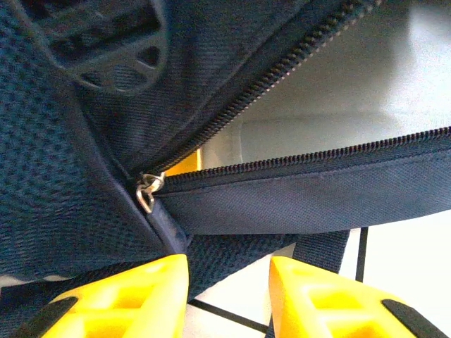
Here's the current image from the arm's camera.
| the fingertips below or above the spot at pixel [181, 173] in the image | below |
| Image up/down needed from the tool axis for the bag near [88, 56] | up |
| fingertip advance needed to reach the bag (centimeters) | 0.7 |
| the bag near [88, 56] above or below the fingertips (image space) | above |
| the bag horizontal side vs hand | left |
